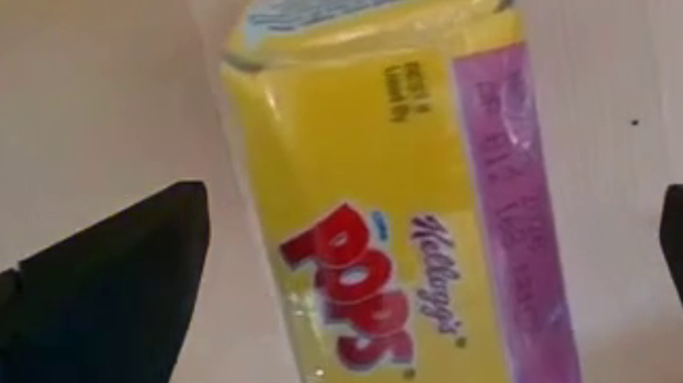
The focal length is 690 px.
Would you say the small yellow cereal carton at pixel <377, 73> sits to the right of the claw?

no

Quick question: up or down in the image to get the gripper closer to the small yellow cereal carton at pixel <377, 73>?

up

